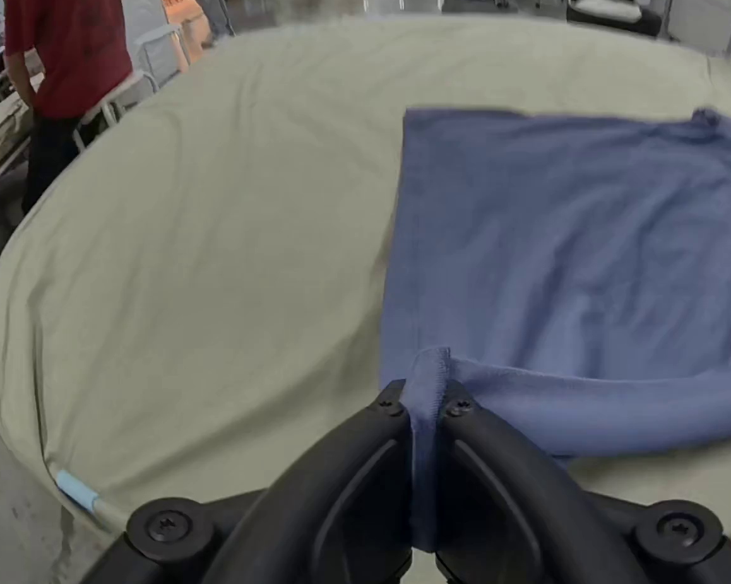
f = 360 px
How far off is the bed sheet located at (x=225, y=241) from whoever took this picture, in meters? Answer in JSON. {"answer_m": 0.328}
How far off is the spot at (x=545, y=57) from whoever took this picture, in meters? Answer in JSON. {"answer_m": 0.532}
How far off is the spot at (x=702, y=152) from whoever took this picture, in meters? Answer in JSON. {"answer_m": 0.312}
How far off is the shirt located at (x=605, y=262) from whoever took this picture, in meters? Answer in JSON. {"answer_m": 0.249}
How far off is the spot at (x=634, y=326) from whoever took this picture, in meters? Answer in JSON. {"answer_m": 0.213}
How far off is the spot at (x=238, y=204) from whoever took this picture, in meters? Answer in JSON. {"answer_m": 0.361}
